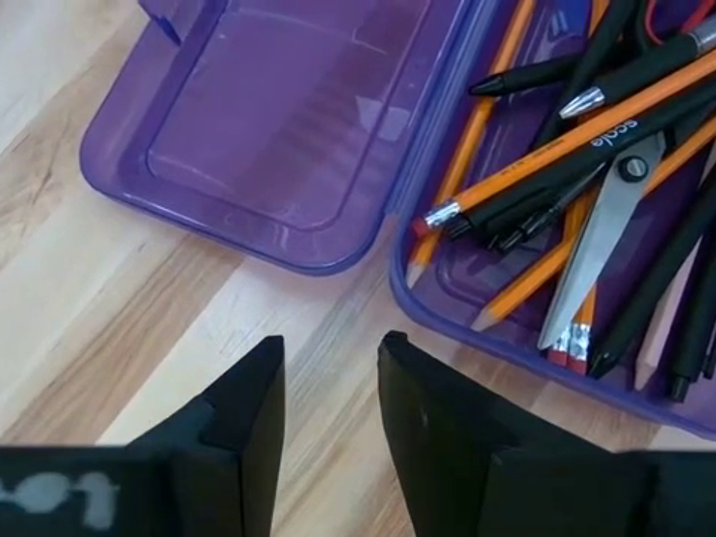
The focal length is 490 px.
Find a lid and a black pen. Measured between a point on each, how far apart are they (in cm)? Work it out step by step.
Lid: pixel (255, 126), depth ≈ 22.9 cm
Black pen: pixel (700, 337), depth ≈ 18.5 cm
Gap in the image plane ≈ 19.9 cm
Depth gap = 22.9 - 18.5 = 4.4 cm
Straight-line distance = sqrt(gap in the image plane^2 + depth gap^2) = sqrt(19.9^2 + 4.4^2) = 20.4 cm
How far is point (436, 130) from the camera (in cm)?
21.1
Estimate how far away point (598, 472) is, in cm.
4.1
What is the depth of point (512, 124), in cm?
21.8
